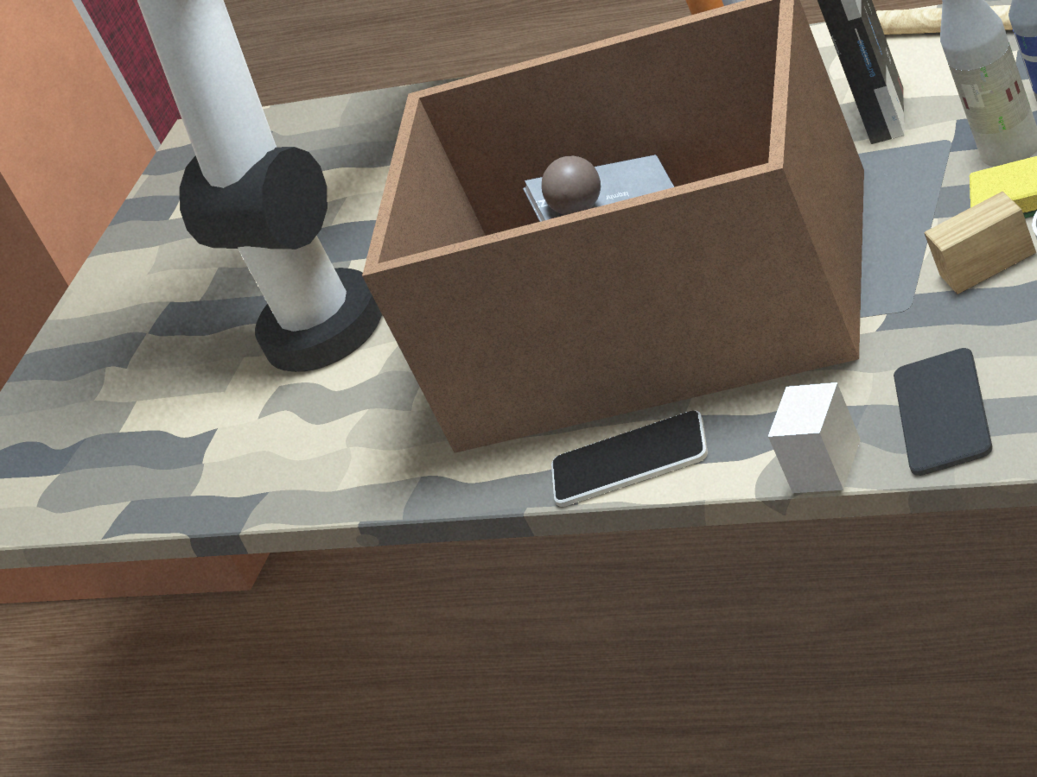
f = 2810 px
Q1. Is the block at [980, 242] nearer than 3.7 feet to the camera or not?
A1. no

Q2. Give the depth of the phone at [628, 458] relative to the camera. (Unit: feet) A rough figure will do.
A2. 8 feet

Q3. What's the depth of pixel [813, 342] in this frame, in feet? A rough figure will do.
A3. 8 feet

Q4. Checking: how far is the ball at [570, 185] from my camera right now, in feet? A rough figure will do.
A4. 9 feet

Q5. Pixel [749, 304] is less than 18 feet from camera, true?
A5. yes

